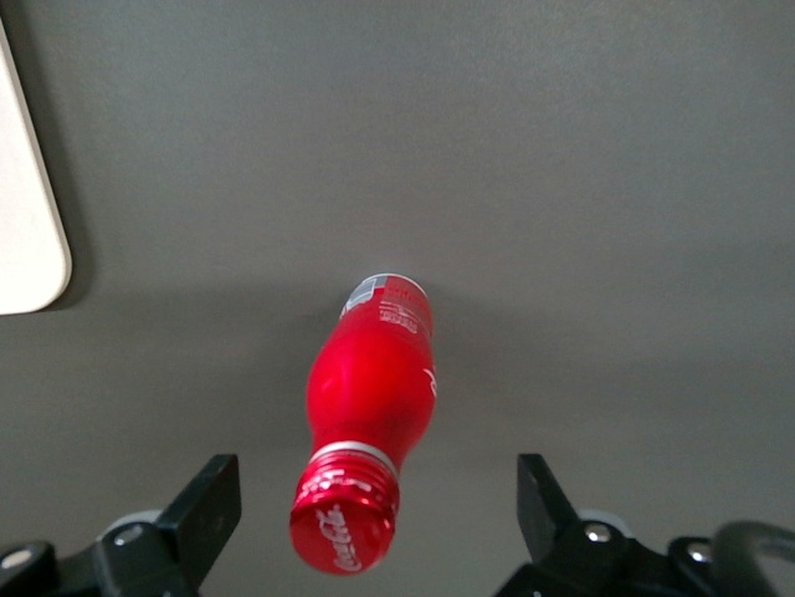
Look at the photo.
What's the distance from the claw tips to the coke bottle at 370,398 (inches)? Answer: Close to 1.0 inches.
